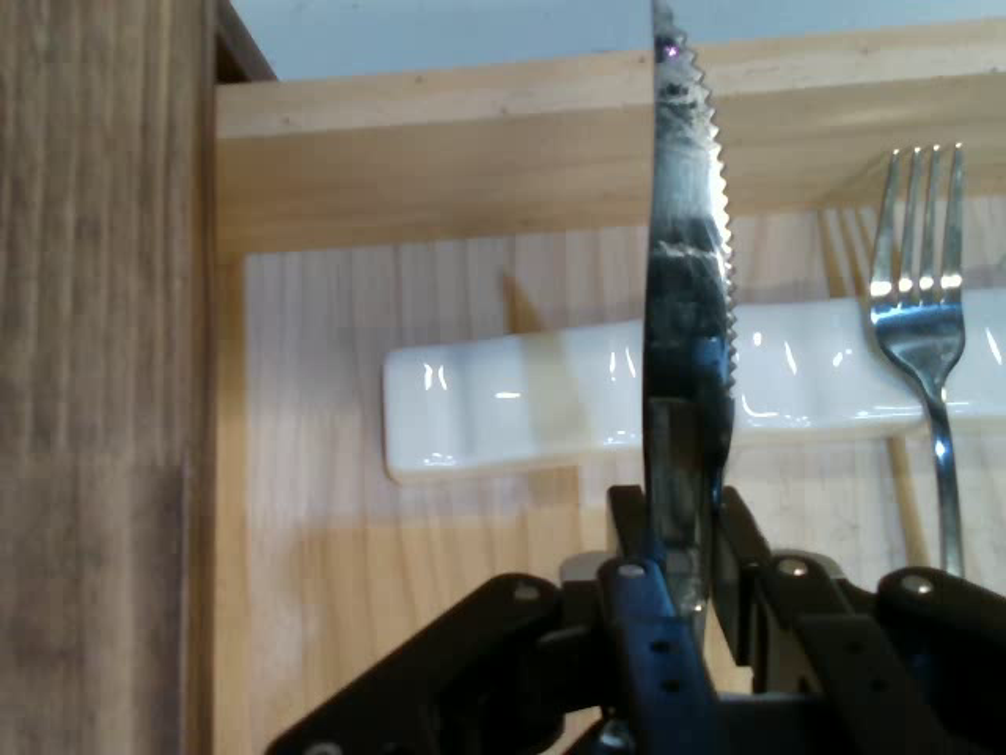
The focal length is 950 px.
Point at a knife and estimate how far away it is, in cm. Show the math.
Pixel: (689, 354)
Endpoints: (645, 319), (733, 319)
Size in pixels = 733 - 645 = 88 px
True size: about 1.5 cm
Depth = focal length * true size / size in pixels = 950 * 1.5 / 88 = 16.2 cm
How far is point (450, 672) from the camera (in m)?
0.115
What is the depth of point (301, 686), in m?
0.307
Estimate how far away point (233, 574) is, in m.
0.315
